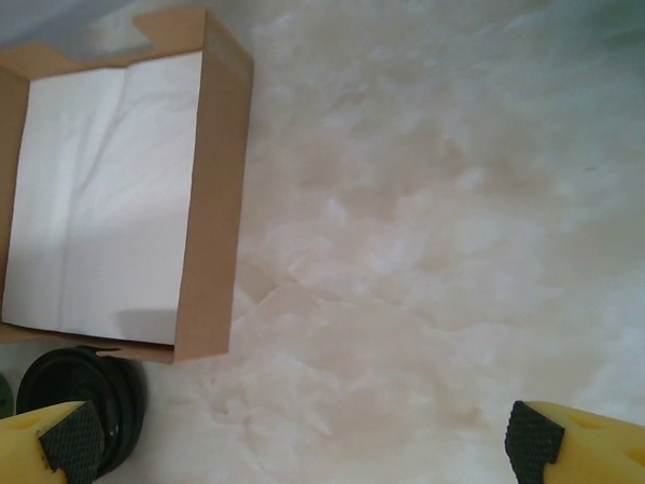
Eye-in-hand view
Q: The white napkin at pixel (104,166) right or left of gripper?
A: left
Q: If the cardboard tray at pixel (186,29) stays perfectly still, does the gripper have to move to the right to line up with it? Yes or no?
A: No
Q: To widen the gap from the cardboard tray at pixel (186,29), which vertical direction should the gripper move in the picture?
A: down
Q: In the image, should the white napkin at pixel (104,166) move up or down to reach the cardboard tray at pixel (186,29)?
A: up
